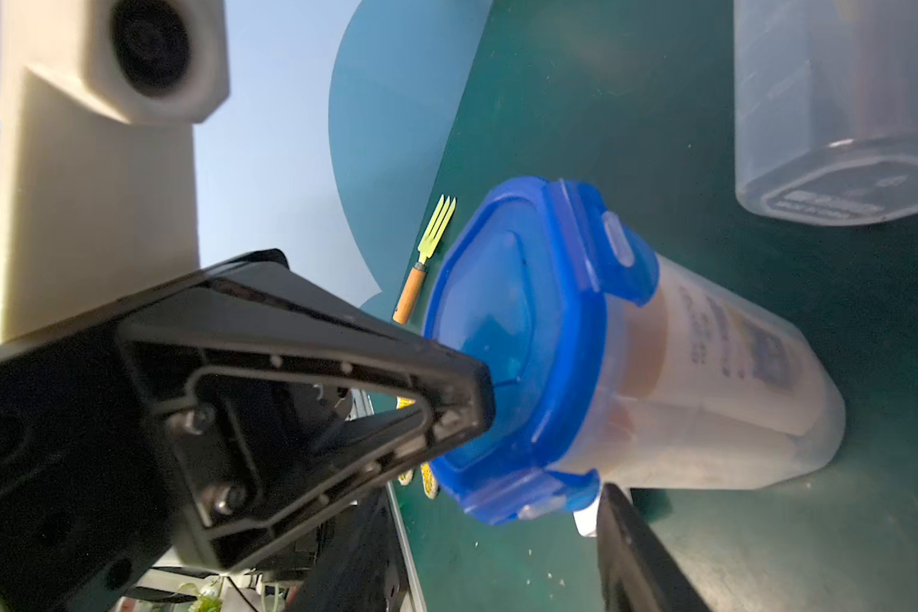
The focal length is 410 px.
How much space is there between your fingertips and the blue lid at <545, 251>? Looks like 59 millimeters.
